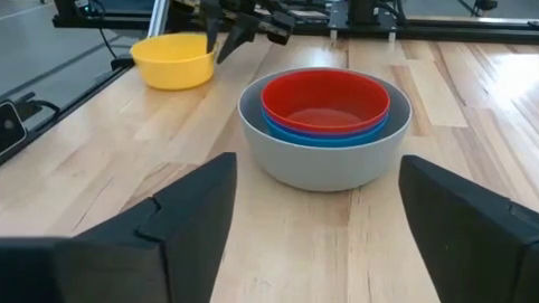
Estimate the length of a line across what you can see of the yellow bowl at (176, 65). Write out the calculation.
True size ≈ 9.6 cm
Edge pixels: (138, 66), (212, 57)
Size in the image = √((212 - 138)² + (66 - 57)²) = 75 px
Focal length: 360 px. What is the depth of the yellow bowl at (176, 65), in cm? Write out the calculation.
Distance = focal length · true size / size in the image = 360 · 9.6 / 75 = 46.1 cm
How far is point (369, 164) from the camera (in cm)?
28.6
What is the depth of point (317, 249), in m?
0.262
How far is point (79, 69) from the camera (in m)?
2.624
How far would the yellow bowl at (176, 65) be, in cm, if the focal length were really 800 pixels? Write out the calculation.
Distance = focal length · true size / size in the image = 800 · 9.6 / 75 = 102.4 cm
